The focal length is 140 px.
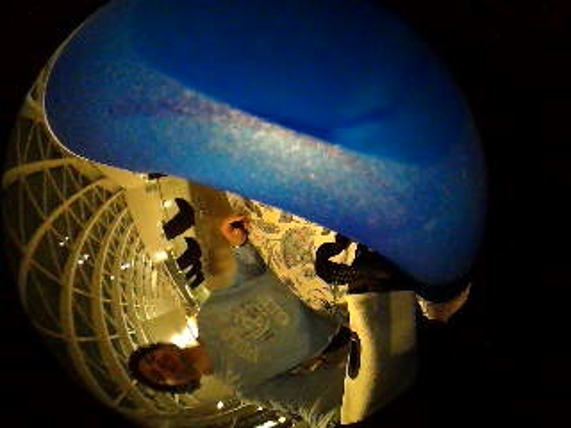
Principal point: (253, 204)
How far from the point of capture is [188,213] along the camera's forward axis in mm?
3197

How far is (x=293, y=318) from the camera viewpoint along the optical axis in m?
0.337

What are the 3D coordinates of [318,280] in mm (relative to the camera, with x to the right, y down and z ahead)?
(138, 162, 252)

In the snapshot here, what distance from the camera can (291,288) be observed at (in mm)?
332

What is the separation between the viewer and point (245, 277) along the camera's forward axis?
0.532 metres

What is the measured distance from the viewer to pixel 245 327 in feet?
1.175

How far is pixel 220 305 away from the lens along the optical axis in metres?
0.452

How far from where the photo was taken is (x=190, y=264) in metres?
3.461

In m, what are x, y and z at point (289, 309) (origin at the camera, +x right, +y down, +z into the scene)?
(0.117, 0.336, 0.364)

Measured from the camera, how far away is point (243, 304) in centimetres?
43.1

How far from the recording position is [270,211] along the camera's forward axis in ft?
1.042
